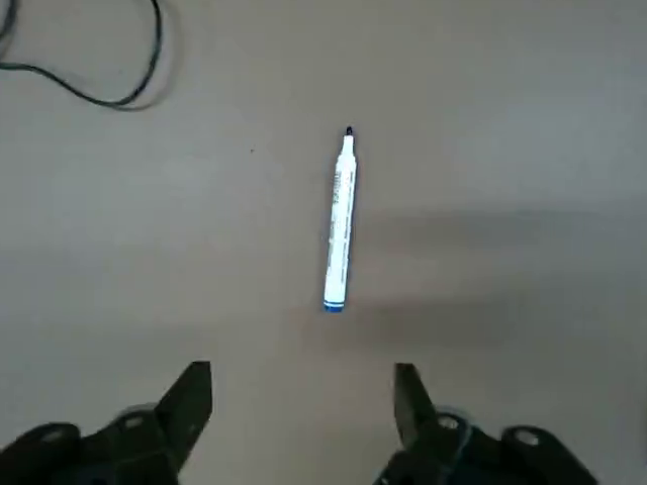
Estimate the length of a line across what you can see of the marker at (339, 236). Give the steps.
Real size: about 14.0 cm
Opposite edges: (333, 312), (349, 126)
Size in pixels = sqrt((349 - 333)^2 + (312 - 126)^2) = 187 px
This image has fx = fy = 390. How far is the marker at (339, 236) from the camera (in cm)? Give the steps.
Distance = focal length * real size / size in pixels = 390 * 14.0 / 187 = 29.2 cm
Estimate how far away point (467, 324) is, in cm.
30.6
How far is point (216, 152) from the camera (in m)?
0.296
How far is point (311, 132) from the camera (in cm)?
29.3
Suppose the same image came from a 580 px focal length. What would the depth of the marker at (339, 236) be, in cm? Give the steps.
Distance = focal length * real size / size in pixels = 580 * 14.0 / 187 = 43.4 cm
